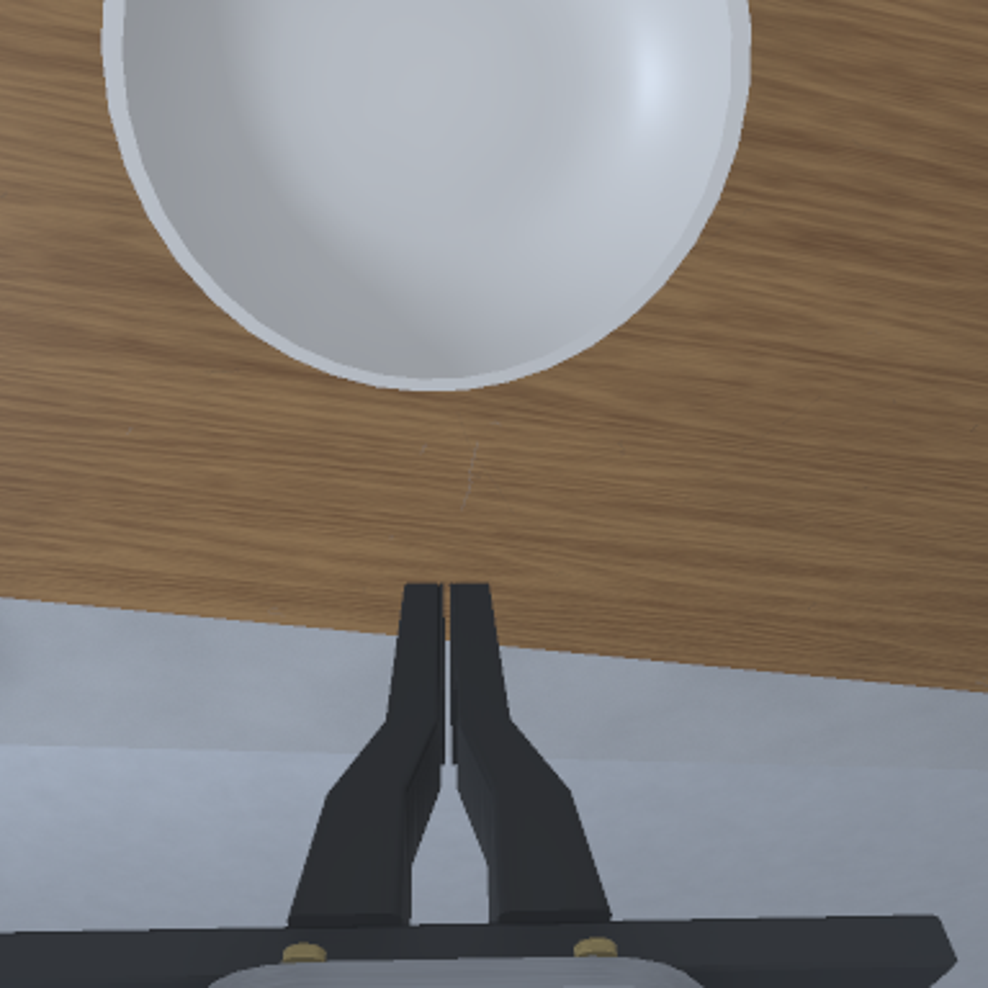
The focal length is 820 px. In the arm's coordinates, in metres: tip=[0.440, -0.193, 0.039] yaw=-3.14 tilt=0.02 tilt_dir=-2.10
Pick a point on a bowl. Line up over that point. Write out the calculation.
Bowl: at (428, 168)
Spot straight below the gripper: (442, 422)
Error right in the picture ≈ -0.002 m
Error up in the picture ≈ 0.063 m
Picture right, in the arm's axes = (cos(yaw), sin(yaw)) = (cos(-3.14), sin(-3.14)) = (-1.000, -0.002)
Picture up, in the arm's axes = (-sin(yaw), cos(yaw)) = (0.002, -1.000)
Move = error right * picture right + error up * picture up = -0.002 * (-1.000, -0.002) + 0.063 * (0.002, -1.000) = (0.002, -0.063) m
Target = tip + move = (0.440, -0.193) + (0.002, -0.063) = (0.442, -0.256) m
Length of the move = sqrt(0.002^2 + (-0.063)^2) = 0.063 m
Lined up before moving (within 0.02 m)? 0.063 >= 0.02, so no
